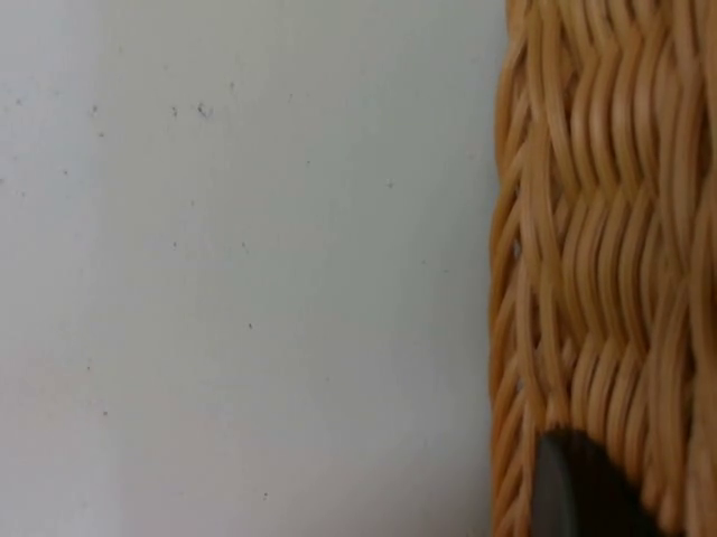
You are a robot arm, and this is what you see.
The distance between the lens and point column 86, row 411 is 14.8 centimetres.
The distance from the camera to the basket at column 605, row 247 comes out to 12.3 centimetres.
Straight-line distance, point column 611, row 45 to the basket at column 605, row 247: 3.7 centimetres.
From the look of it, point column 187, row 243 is 15.6 centimetres from the camera.
